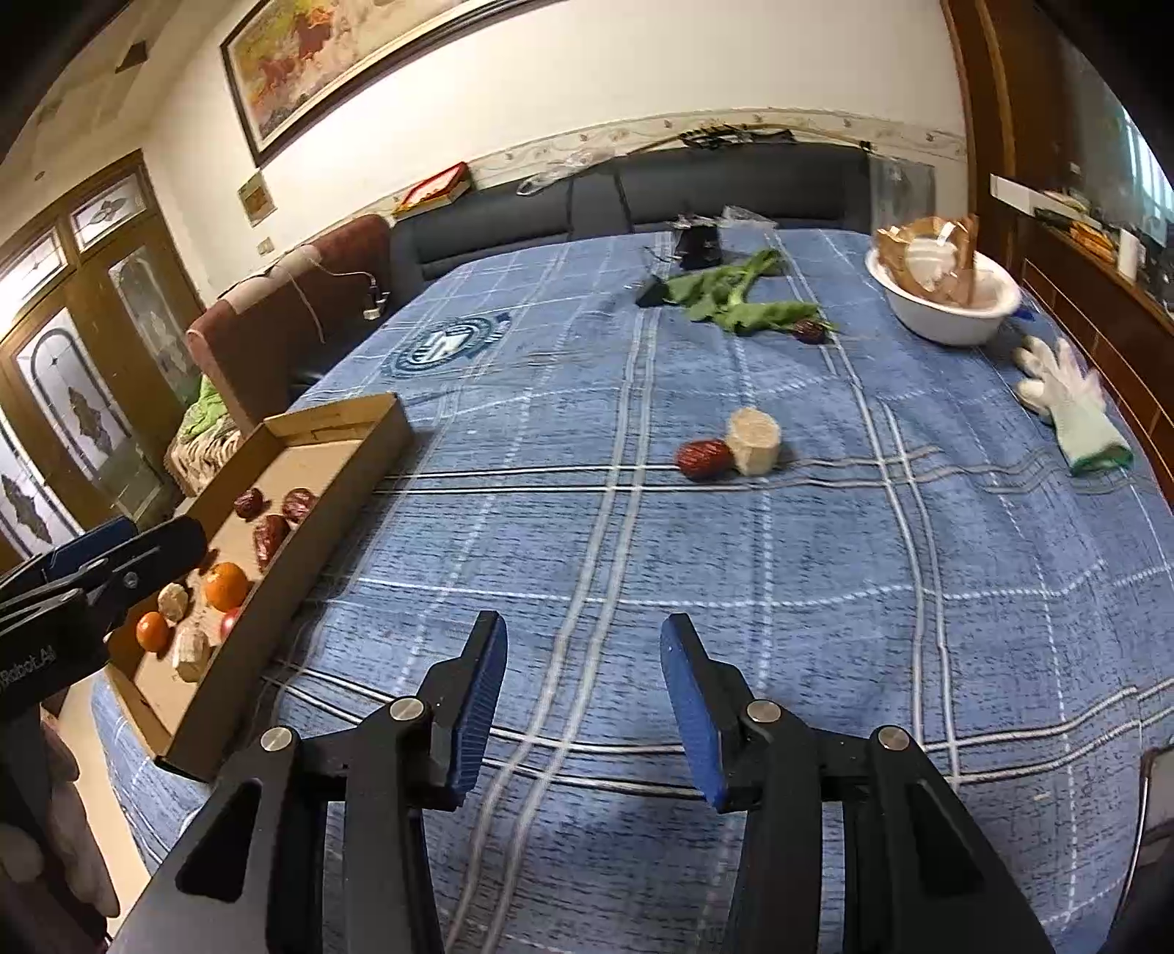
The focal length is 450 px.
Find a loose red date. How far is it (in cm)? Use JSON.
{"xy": [705, 459], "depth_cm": 22.6}
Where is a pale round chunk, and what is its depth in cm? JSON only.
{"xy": [754, 441], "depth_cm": 21.9}
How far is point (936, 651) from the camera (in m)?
0.135
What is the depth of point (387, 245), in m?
1.470
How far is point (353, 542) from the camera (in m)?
0.265
